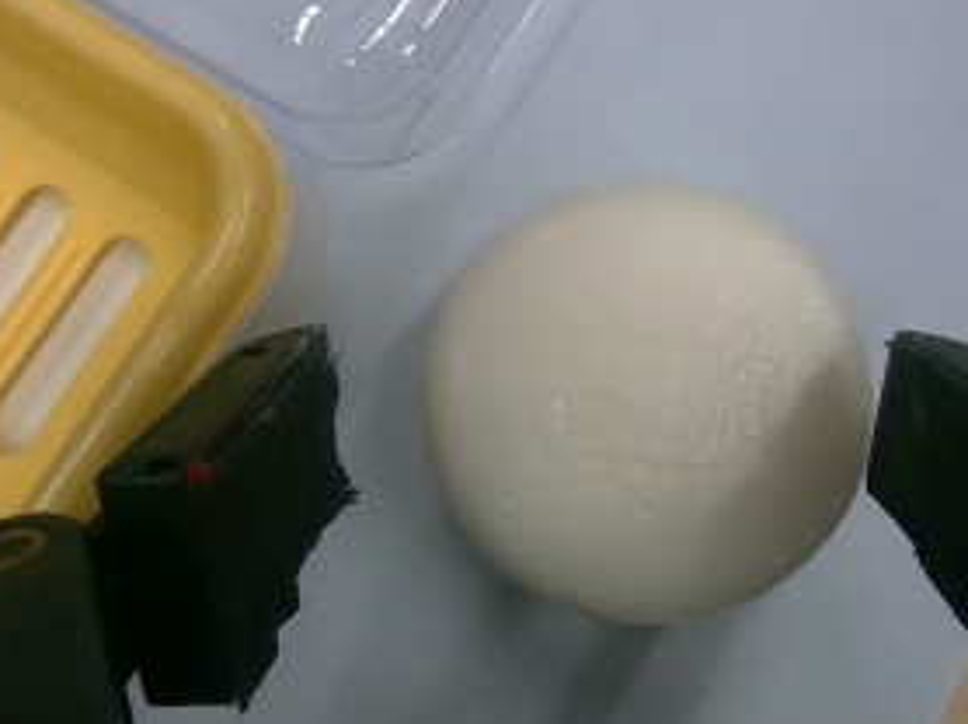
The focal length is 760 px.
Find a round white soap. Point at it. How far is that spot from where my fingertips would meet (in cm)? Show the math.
Where the fingertips would meet: pixel (600, 402), depth ~ 11.4 cm
Round white soap: pixel (645, 388), depth ~ 10.3 cm
Ahead = object depth - fingertip depth = 10.3 - 11.4 = -1.1 cm
Right of the fingertips ~ 0.5 cm
Down from the fingertips ~ -0.3 cm
Distance = sqrt(ahead**2 + right**2 + down**2) = sqrt((-1.1)**2 + 0.5**2 + (-0.3)**2) = 1.2 cm
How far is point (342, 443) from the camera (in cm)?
13.9
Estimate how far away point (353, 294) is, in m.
0.141
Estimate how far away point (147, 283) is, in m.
0.131
